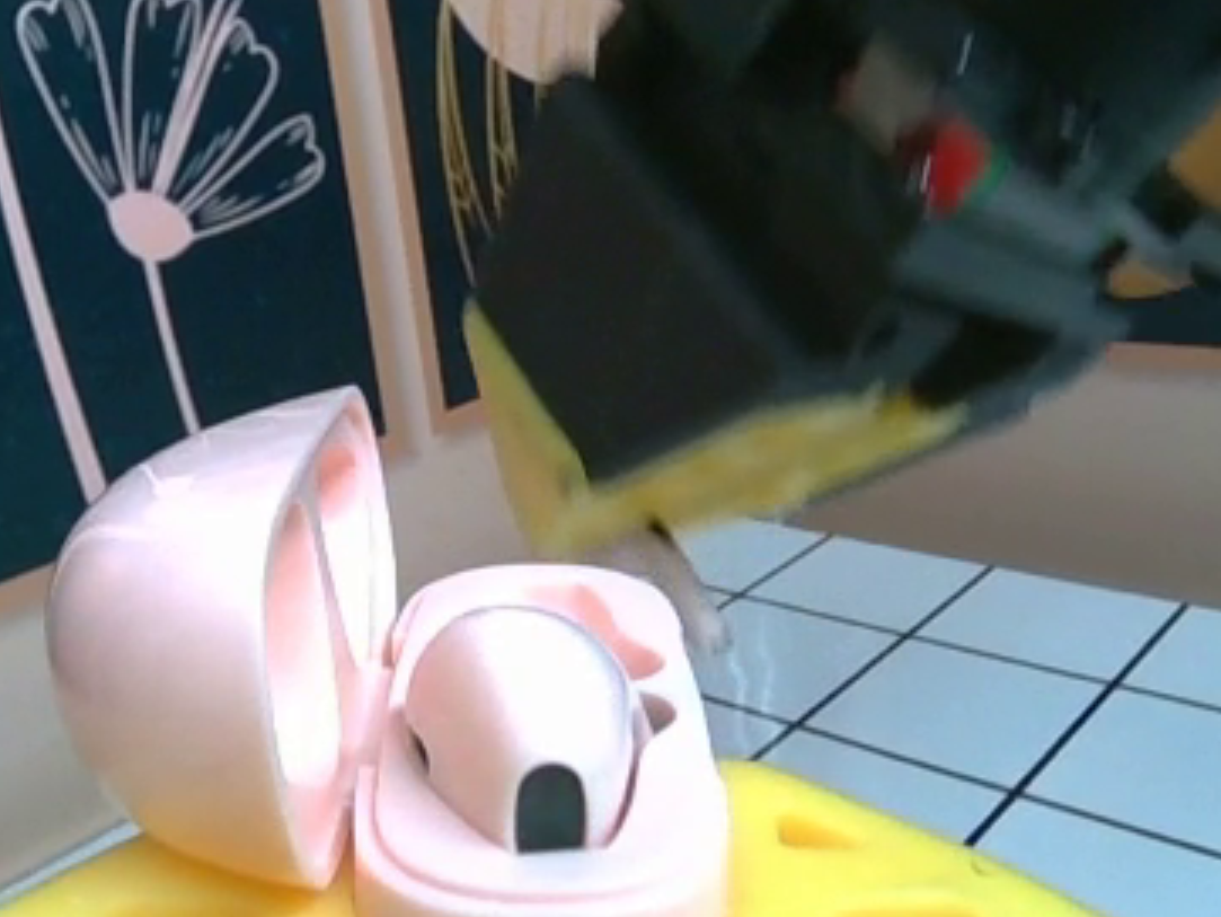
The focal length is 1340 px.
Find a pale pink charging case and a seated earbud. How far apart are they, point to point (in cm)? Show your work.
Pale pink charging case: pixel (525, 888), depth ~ 6.5 cm
Seated earbud: pixel (525, 742), depth ~ 6.8 cm
Difference in the image plane ~ 0.6 cm
Depth difference = 6.8 - 6.5 = 0.3 cm
Straight-line distance = sqrt(difference in the image plane**2 + depth difference**2) = sqrt(0.6**2 + 0.3**2) = 0.7 cm
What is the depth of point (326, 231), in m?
0.675
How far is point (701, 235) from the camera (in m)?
0.166
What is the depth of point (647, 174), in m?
0.171
